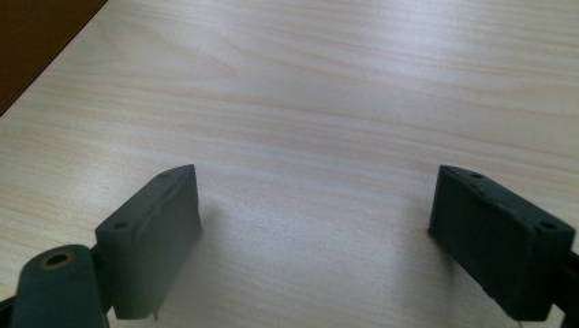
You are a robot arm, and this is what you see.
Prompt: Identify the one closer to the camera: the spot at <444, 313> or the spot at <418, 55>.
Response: The spot at <444, 313>.

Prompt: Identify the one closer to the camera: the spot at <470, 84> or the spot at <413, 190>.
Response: The spot at <413, 190>.

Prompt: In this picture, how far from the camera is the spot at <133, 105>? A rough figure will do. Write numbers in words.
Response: Five inches.

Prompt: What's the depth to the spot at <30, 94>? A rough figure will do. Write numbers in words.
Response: Five inches.

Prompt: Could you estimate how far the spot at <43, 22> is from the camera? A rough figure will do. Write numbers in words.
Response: Five inches.

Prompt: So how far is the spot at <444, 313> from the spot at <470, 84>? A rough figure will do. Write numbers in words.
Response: Four inches.

